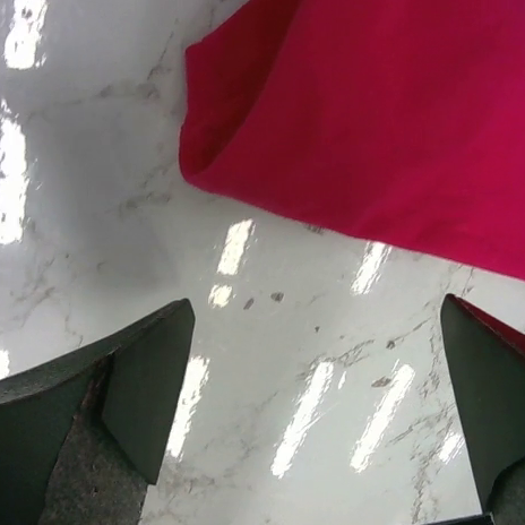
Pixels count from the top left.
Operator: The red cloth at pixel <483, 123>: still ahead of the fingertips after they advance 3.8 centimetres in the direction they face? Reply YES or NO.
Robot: YES
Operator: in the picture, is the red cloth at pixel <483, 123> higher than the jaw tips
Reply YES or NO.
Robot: YES
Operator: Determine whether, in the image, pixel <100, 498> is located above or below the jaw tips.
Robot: below
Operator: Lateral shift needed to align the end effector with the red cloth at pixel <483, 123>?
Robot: 66 millimetres right
